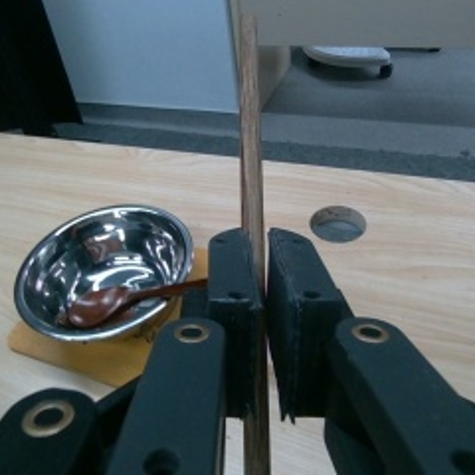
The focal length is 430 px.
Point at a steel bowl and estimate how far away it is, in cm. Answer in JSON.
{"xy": [121, 246], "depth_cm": 37.2}
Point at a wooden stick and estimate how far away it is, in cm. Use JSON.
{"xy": [258, 448], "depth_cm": 8.1}
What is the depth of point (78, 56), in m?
1.748
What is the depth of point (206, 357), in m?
0.064
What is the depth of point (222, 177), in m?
0.465
